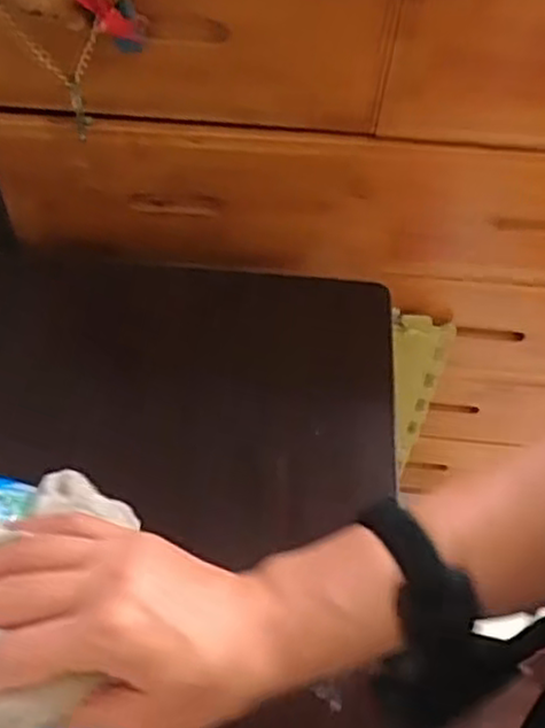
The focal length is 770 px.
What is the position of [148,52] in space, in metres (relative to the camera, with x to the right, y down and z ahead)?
(-0.107, -0.269, 0.635)

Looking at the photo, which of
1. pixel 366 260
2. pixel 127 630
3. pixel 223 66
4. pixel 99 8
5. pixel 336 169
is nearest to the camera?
pixel 127 630

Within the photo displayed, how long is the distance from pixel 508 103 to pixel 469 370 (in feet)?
1.519

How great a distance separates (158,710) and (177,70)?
0.518 meters

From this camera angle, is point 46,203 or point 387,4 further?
point 46,203

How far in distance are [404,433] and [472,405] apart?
10.8 centimetres

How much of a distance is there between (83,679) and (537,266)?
0.702m

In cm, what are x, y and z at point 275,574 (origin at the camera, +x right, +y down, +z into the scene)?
(0.1, 9.8, 37.0)

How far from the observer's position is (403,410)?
3.601 ft

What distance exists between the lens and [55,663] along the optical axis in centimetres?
31.7

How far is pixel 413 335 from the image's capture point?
3.157 feet

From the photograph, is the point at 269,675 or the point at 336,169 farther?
the point at 336,169

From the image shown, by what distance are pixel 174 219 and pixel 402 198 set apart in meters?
0.243

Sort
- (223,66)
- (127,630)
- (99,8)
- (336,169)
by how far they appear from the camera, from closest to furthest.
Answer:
(127,630)
(99,8)
(223,66)
(336,169)

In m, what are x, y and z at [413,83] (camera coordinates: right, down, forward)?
(0.126, -0.250, 0.665)

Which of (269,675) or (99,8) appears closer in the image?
(269,675)

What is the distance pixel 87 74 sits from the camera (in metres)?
0.642

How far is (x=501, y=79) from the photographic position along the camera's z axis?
0.658m

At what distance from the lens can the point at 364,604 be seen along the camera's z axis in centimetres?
34.8

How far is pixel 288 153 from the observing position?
0.730 meters

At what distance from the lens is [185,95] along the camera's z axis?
2.233 ft

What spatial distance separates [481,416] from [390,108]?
626 millimetres

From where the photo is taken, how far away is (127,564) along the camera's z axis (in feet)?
1.126
